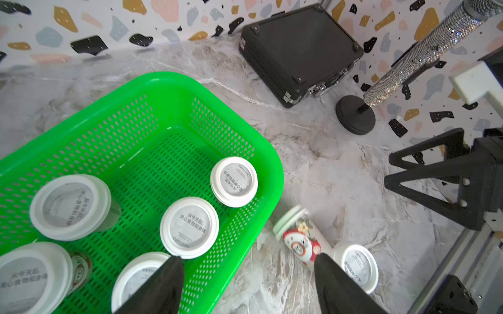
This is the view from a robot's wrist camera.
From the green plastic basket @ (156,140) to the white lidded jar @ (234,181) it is 0.175 meters.
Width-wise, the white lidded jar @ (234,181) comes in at 0.068 meters.
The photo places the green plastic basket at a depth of 0.327 meters.
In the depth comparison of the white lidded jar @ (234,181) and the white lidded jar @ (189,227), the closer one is the white lidded jar @ (189,227).
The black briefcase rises 0.065 meters from the table.
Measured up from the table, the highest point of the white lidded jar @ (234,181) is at 0.088 meters.
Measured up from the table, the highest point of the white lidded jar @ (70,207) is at 0.086 meters.
